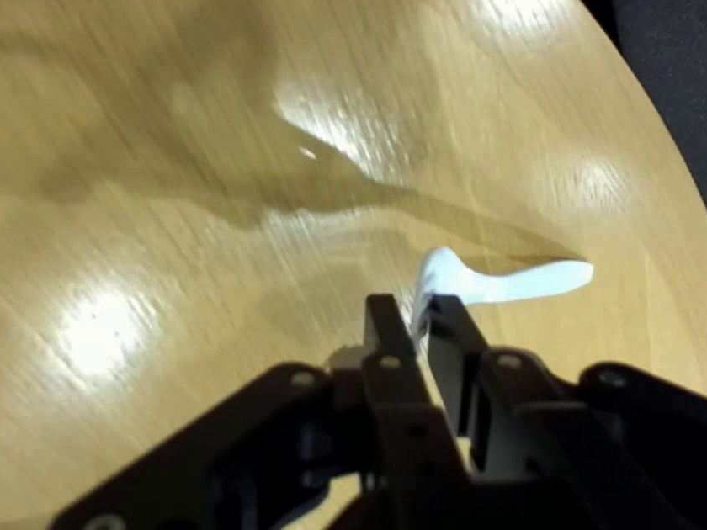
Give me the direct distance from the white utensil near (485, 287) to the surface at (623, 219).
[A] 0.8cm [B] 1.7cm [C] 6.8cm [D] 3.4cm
C
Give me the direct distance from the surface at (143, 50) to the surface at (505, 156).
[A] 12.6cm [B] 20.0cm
A
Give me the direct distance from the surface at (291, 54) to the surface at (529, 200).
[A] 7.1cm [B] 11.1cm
B
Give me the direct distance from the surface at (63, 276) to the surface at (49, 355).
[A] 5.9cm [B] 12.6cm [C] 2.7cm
C
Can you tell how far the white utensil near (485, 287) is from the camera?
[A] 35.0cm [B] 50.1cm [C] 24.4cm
C
